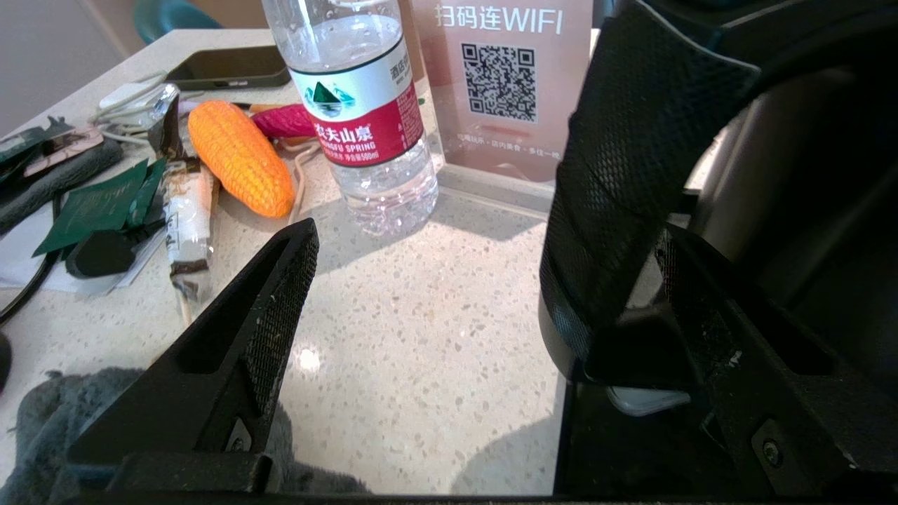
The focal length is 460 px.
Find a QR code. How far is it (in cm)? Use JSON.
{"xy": [500, 65], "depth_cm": 25.0}
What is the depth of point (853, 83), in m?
0.084
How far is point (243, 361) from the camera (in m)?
0.078
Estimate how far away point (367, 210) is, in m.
0.280
